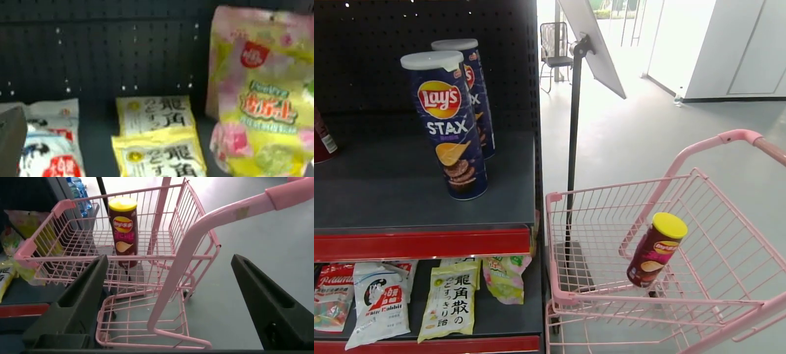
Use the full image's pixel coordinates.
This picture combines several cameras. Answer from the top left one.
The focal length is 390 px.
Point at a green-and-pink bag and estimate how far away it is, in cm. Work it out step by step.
Location: (272, 98)
Endpoints: (234, 176), (299, 59)
Apparent size = √((299 - 234)² + (176 - 59)²) = 134 px
True size ≈ 18.1 cm
Distance from the camera = focal length × true size / apparent size = 390 × 18.1 / 134 = 52.7 cm
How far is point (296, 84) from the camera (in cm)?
47.5
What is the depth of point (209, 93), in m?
0.625
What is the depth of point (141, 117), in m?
0.623
